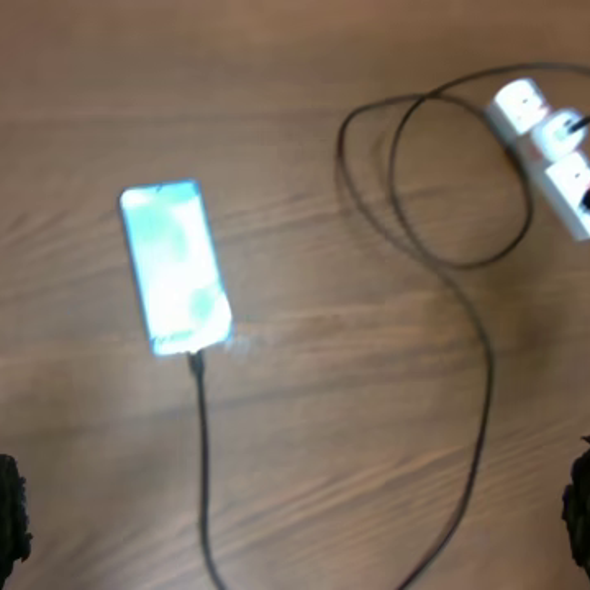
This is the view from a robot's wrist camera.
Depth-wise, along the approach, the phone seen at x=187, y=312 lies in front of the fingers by 14.4 in.
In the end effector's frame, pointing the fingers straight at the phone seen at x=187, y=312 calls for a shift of 3.4 in left and 6.2 in down.
